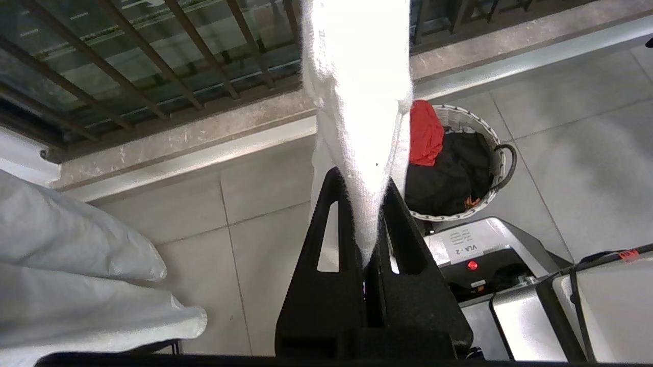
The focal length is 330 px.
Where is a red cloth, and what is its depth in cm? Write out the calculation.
Position in the image: (425, 132)
Edges: (426, 166), (427, 101)
Apparent size = √((427 − 426)² + (166 − 101)²) = 65 px
Physical size ≈ 18.9 cm
Depth = focal length × physical size / apparent size = 330 × 18.9 / 65 = 96.0 cm
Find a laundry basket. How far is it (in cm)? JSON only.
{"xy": [480, 152], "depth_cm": 95.1}
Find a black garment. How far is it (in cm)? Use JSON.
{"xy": [448, 174], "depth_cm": 95.9}
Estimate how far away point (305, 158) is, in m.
1.376
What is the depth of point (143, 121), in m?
1.152
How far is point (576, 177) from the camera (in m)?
1.182
